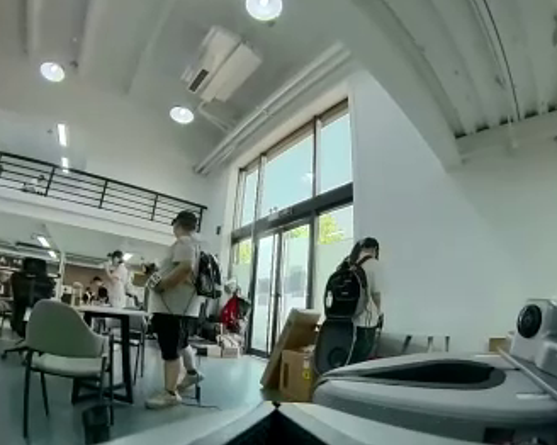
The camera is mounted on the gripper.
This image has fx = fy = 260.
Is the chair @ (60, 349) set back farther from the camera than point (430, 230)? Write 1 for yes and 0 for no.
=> 0
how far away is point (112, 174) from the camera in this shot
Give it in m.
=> 5.570 m
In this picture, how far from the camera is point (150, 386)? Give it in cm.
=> 201.2 cm
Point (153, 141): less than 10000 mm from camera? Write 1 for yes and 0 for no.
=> 1
